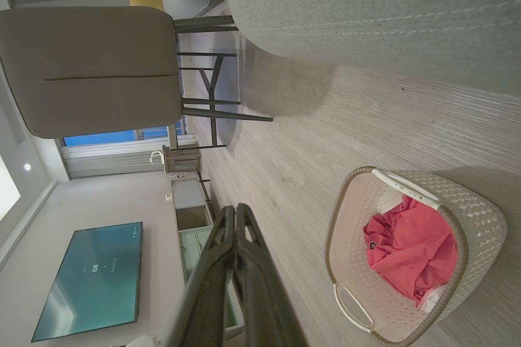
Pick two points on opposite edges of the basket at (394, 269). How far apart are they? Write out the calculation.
Actual size ≈ 30.3 cm
Edge pixels: (364, 330), (441, 177)
Size in pixels = √((441 - 364)² + (330 - 177)²) = 171 px
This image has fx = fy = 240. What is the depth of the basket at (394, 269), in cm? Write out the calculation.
Depth = focal length · actual size / size in pixels = 240 · 30.3 / 171 = 42.5 cm
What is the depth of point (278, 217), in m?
1.121
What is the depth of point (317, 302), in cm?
86.5
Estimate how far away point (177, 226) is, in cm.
244.8
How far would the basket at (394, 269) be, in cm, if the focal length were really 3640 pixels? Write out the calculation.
Depth = focal length · actual size / size in pixels = 3640 · 30.3 / 171 = 645.0 cm
